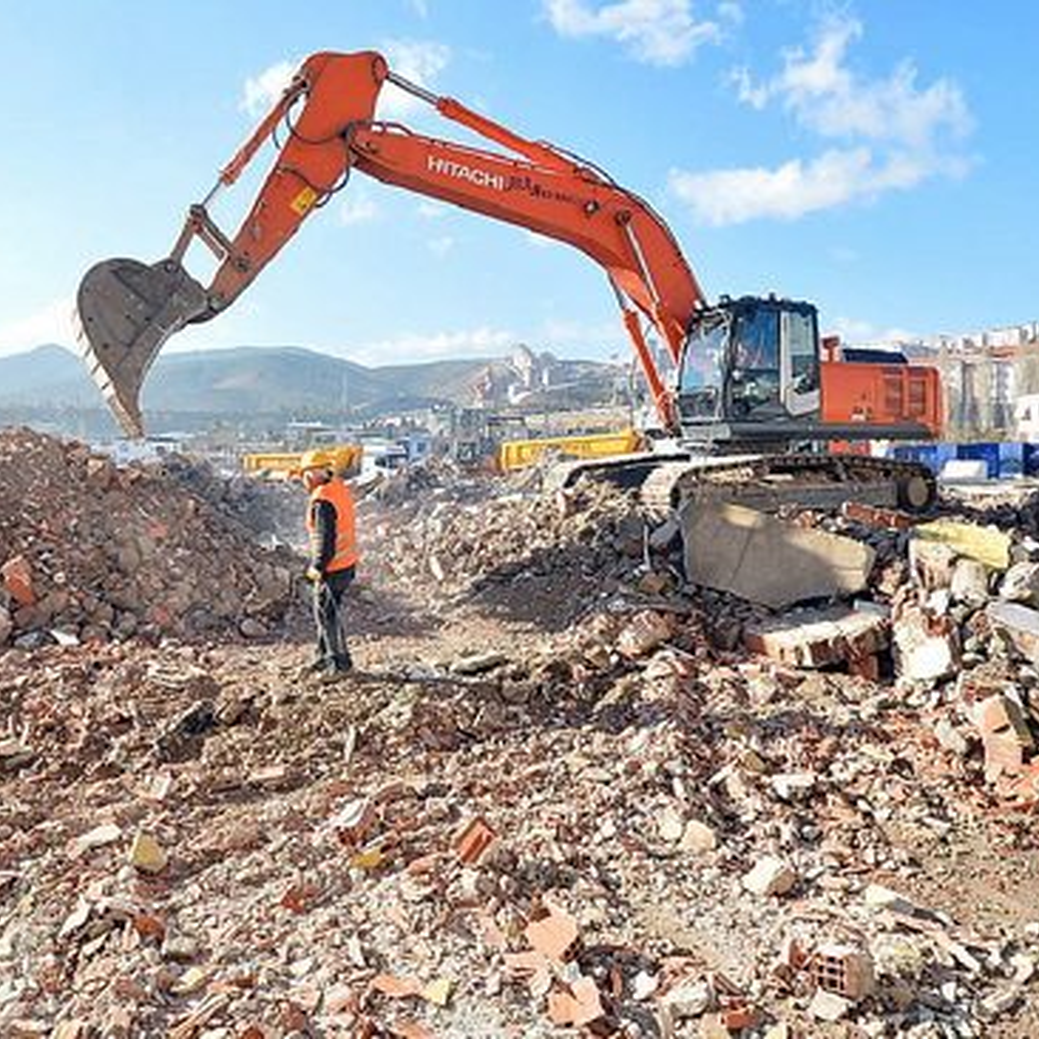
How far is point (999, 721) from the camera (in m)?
4.352
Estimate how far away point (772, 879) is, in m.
3.299
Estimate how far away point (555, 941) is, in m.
2.875
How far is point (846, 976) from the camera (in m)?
2.666
